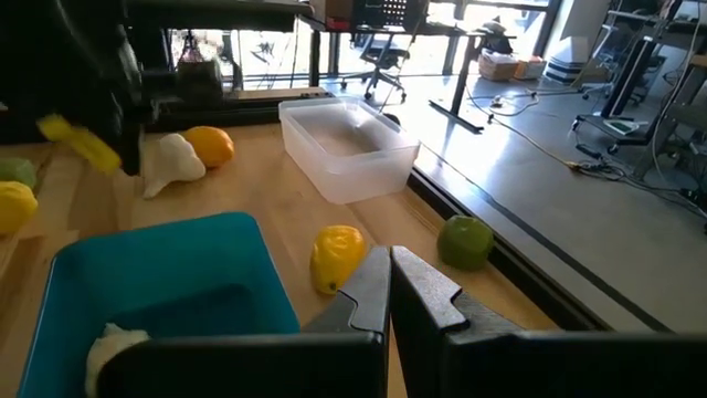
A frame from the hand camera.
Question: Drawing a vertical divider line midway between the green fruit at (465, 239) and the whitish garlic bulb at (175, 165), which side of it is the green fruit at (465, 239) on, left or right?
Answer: right

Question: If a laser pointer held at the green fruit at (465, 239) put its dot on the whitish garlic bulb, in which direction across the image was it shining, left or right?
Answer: left

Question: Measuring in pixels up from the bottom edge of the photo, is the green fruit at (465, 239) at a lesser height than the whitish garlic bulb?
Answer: yes

